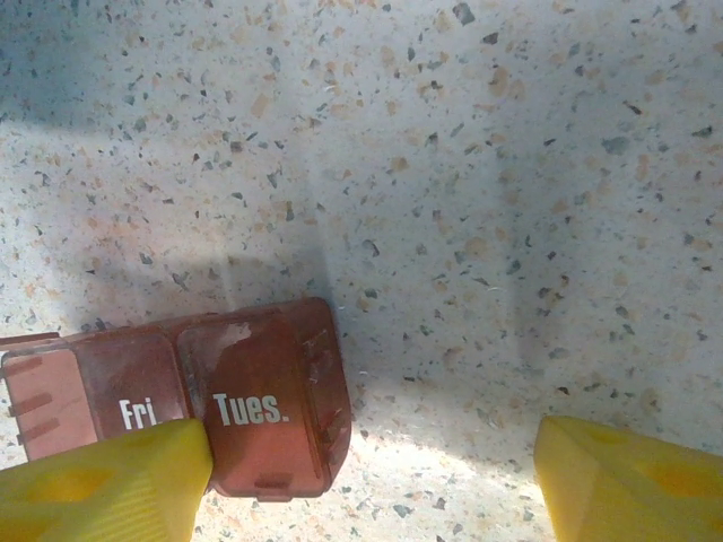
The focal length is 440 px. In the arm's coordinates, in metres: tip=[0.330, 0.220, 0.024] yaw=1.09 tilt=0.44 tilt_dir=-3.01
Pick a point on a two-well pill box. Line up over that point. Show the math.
Two-well pill box: pixel (266, 395)
Where the gripper would land: (384, 414)
Gap right in the picture: about -0.019 m
Gap up in the picture: about 0.011 m
Picture right, in the arm's axes = (cos(yaw), sin(yaw)) = (cos(1.09), sin(1.09)) = (0.462, 0.887)
Picture up, in the arm's axes = (-sin(yaw), cos(yaw)) = (-0.887, 0.462)
Move = gap right * picture right + gap up * picture up = -0.019 * (0.462, 0.887) + 0.011 * (-0.887, 0.462) = (-0.019, -0.012) m
New position = tip + move = (0.330, 0.220) + (-0.019, -0.012) = (0.311, 0.208) m
Length of the move = sqrt((-0.019)^2 + (-0.012)^2) = 0.022 m
Already lined up (within 0.02 m)? 0.022 >= 0.02, so no
